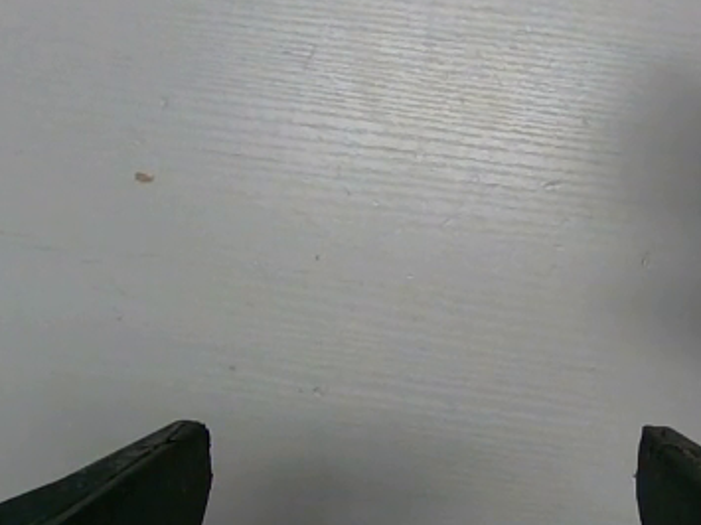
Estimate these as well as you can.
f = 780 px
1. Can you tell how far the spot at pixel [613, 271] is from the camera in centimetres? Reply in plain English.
The camera is separated from the spot at pixel [613, 271] by 30.7 centimetres.
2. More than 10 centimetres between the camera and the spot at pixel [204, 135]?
Yes.
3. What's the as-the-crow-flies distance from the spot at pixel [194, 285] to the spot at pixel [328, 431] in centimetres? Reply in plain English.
The Euclidean distance from the spot at pixel [194, 285] to the spot at pixel [328, 431] measures 7.8 centimetres.
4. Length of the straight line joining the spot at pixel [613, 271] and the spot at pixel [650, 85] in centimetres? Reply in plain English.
The estimated distance from the spot at pixel [650, 85] to the spot at pixel [613, 271] is 7.5 centimetres.
